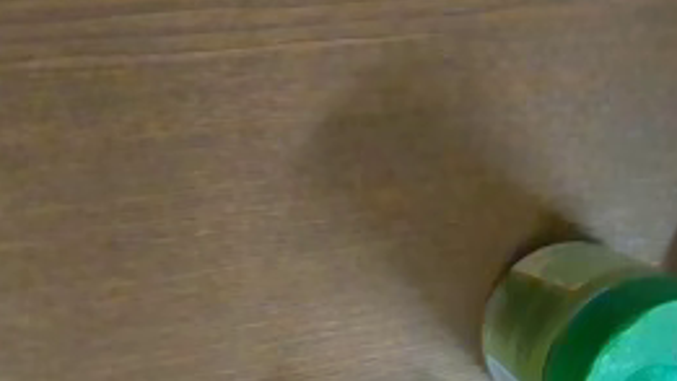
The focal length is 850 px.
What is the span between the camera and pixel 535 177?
31.8 cm

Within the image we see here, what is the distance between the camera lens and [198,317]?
30.3cm

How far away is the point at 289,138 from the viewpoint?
0.988 feet

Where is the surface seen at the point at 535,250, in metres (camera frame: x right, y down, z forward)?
(0.073, 0.023, 0.321)

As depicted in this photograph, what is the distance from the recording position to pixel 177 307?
30.2 cm

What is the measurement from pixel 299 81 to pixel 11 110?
0.326 ft

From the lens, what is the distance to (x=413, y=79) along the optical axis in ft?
1.004

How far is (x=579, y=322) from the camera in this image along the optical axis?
25.6 centimetres

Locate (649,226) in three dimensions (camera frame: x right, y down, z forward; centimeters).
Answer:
(11.7, 1.5, 32.8)

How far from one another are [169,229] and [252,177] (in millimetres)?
35

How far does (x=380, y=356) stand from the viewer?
12.46 inches

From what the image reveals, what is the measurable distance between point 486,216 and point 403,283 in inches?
1.55

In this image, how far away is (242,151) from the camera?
299 millimetres

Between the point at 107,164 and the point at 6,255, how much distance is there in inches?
1.91

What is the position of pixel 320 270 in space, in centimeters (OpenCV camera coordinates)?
(-0.7, 3.0, 30.9)

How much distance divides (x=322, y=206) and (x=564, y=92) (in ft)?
0.317

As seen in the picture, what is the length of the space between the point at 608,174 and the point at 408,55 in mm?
88

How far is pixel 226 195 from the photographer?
30.0cm

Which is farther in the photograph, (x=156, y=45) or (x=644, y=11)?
(x=644, y=11)
